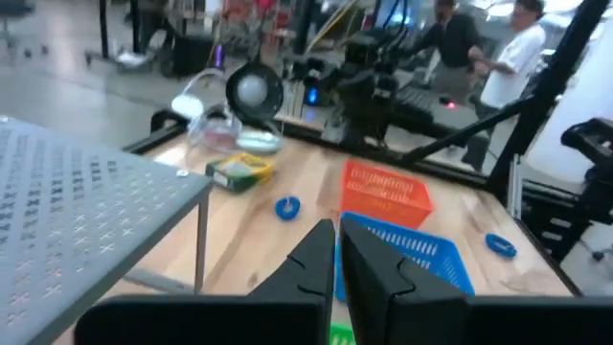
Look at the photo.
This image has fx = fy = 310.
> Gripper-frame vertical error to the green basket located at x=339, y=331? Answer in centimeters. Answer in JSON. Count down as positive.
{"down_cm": 15.3}
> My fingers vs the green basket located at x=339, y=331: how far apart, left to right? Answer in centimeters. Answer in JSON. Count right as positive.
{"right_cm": 1.5}
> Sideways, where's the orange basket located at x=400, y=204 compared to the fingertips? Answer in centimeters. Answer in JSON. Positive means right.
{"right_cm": 12.8}
